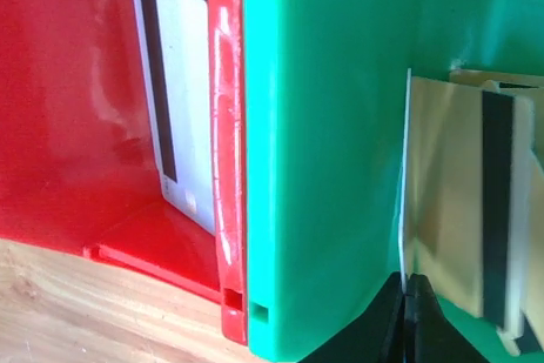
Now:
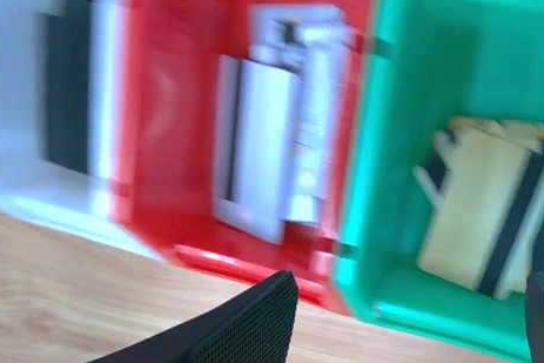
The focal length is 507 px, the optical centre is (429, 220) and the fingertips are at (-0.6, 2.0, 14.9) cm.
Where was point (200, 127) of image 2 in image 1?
[120, 77]
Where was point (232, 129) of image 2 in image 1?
[151, 80]
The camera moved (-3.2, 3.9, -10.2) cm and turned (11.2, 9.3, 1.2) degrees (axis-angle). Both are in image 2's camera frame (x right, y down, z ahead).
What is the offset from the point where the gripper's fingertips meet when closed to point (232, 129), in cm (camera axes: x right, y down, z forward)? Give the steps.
In image 1: (151, 80)
Lens distortion: small
Without the rotation = (151, 80) rotated by (-11.2, -9.3, -1.2) degrees = (43, 180)
Shift in x = 43 - 232 = -189 px
Pixels from centre = 43 - 429 = -386 px
Depth = (focal length * move right - pixels from centre * move ahead) / shift = (507 * (-3.2) - (-386) * (-10.2)) / (-189) = (-1622.4 - 3937.2) / (-189) = -5559.6 / (-189) = 29.4 cm
Right of the camera = (x - centre x) * depth / focal length = (232 - 429) * 29.4 / 507 = -11.4 cm
Down from the camera = (y - centre y) * depth / focal length = (129 - 220) * 29.4 / 507 = -5.3 cm
From the fingertips = (right, down, depth) - fingertips = (-11.4, -5.3, 29.4) - (-0.6, 2.0, 14.9) = (-10.8, -7.3, 14.5) cm
Between the fingers? no
